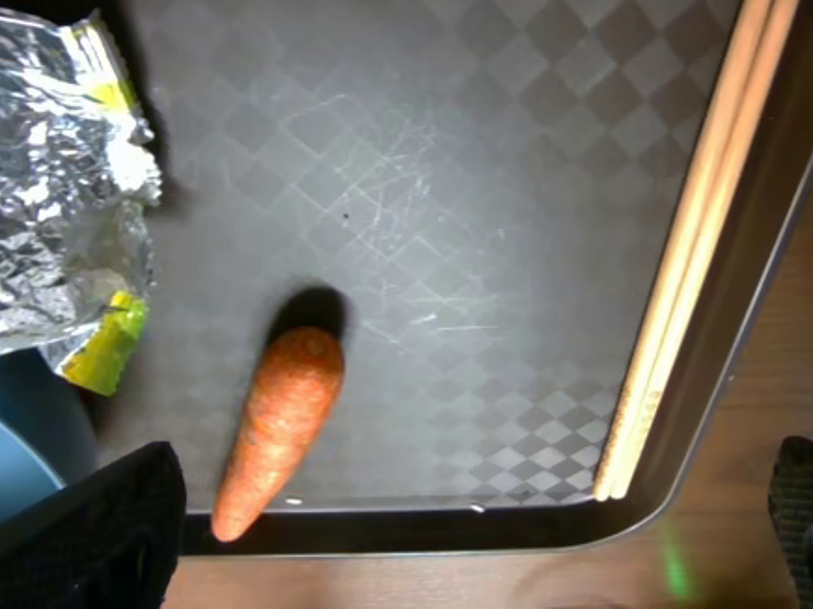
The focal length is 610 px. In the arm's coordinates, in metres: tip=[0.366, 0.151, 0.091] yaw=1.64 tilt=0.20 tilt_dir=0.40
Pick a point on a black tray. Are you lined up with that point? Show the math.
Black tray: at (427, 97)
Where the gripper would land: (442, 187)
Offset right in the image ≈ -0.003 m
Offset up in the image ≈ 0.027 m
Image right, in the arm's axes = (cos(yaw), sin(yaw)) = (cos(1.64), sin(1.64)) = (-0.069, 0.998)
Image up, in the arm's axes = (-sin(yaw), cos(yaw)) = (-0.998, -0.069)
Move = offset right * image right + offset up * image up = -0.003 * (-0.069, 0.998) + 0.027 * (-0.998, -0.069) = (-0.027, -0.005) m
Target = tip + move = (0.366, 0.151) + (-0.027, -0.005) = (0.339, 0.146) m
Length of the move = sqrt((-0.027)^2 + (-0.005)^2) = 0.027 m
Lined up (within 0.02 m)? 0.027 >= 0.02, so no
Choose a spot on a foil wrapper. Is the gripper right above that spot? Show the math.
Foil wrapper: at (10, 127)
Where the gripper would land: (442, 187)
Offset right in the image ≈ -0.110 m
Offset up in the image ≈ 0.025 m
Image right, in the arm's axes = (cos(yaw), sin(yaw)) = (cos(1.64), sin(1.64)) = (-0.069, 0.998)
Image up, in the arm's axes = (-sin(yaw), cos(yaw)) = (-0.998, -0.069)
Move = offset right * image right + offset up * image up = -0.110 * (-0.069, 0.998) + 0.025 * (-0.998, -0.069) = (-0.017, -0.112) m
Target = tip + move = (0.366, 0.151) + (-0.017, -0.112) = (0.349, 0.039) m
Length of the move = sqrt((-0.017)^2 + (-0.112)^2) = 0.113 m
Lined up (within 0.02 m)? 0.113 >= 0.02, so no
